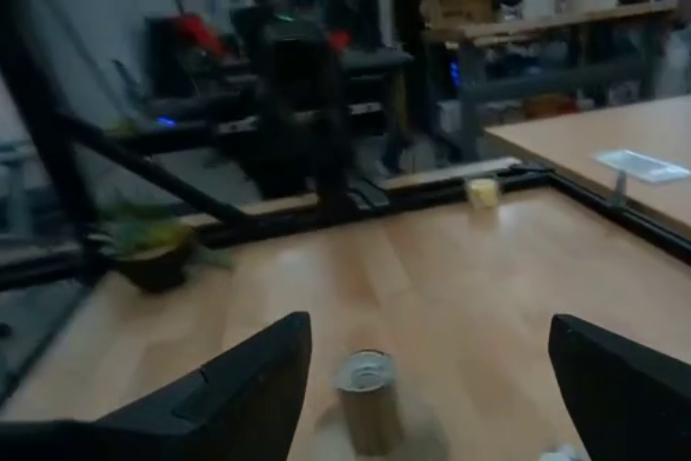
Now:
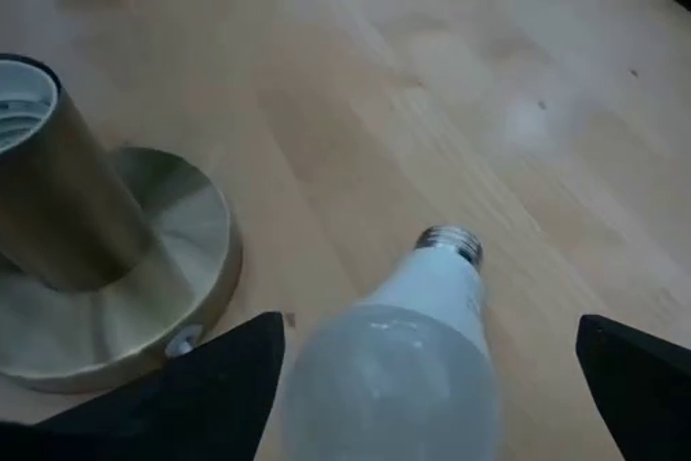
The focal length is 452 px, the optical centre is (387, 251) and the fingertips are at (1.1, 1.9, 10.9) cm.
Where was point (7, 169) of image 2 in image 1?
[369, 395]
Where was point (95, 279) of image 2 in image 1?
[378, 452]
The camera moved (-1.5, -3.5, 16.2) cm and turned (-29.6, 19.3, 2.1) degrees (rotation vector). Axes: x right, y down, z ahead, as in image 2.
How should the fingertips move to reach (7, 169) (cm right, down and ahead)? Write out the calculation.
Match in image 1: (369, 395)
Lens distortion: small
With the camera's turn undone = (369, 395) rotated by (29.6, -19.3, -2.1) degrees = (209, 158)
Disparity in x = 209 - 7 = 202 px
Pixels from centre = 209 - 387 = -178 px
Depth = (focal length × move right - pixels from centre × move ahead) / disparity = (452 × (-1.5) - (-178) × 16.2) / 202 = (-678 - (-2883.6)) / 202 = 2205.6 / 202 = 10.9 cm
Right of the camera = (x - centre x) × depth / focal length = (7 - 387) × 10.9 / 452 = -9.2 cm
Down from the camera = (y - centre y) × depth / focal length = (169 - 251) × 10.9 / 452 = -2.0 cm
From the fingertips = (right, down, depth) - fingertips = (-9.2, -2.0, 10.9) - (1.1, 1.9, 10.9) = (-10.3, -3.9, 0.0) cm
Between the fingers? no
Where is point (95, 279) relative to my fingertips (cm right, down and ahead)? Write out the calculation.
Match in image 1: (378, 452)
Lens distortion: small
With the camera's turn undone = (378, 452) rotated by (29.6, -19.3, -2.1) degrees = (226, 212)
Disparity in x = 226 - 95 = 131 px
Pixels from centre = 226 - 387 = -161 px
Depth = (focal length × move right - pixels from centre × move ahead) / disparity = (452 × (-1.5) - (-161) × 16.2) / 131 = (-678 - (-2608.2)) / 131 = 1930.2 / 131 = 14.7 cm
Right of the camera = (x - centre x) × depth / focal length = (95 - 387) × 14.7 / 452 = -9.5 cm
Down from the camera = (y - centre y) × depth / focal length = (279 - 251) × 14.7 / 452 = 0.9 cm
From the fingertips = (right, down, depth) - fingertips = (-9.5, 0.9, 14.7) - (1.1, 1.9, 10.9) = (-10.6, -1.0, 3.8) cm
Between the fingers? no
